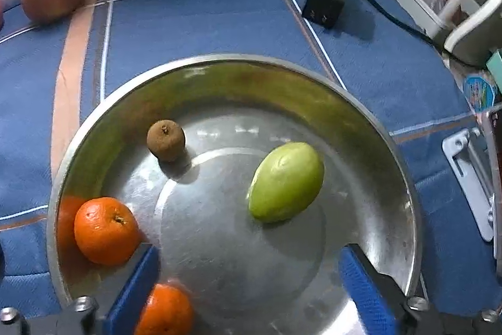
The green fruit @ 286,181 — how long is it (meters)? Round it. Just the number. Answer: 0.06
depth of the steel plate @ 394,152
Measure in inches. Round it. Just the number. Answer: 7
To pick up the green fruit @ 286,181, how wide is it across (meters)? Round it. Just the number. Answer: 0.04
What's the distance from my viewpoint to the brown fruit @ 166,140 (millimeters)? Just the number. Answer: 172
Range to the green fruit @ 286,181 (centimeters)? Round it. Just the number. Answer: 16
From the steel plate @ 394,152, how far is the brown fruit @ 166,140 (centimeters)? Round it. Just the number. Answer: 15
